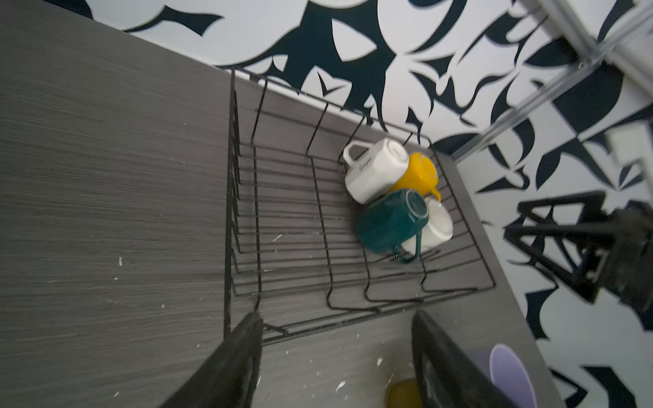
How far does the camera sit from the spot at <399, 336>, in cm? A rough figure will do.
40
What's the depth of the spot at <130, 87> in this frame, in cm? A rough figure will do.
36
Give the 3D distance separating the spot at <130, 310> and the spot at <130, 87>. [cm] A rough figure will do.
31
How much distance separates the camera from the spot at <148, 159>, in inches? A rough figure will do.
13
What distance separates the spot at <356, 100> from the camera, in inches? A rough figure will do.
25
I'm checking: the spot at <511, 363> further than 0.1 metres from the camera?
Yes.
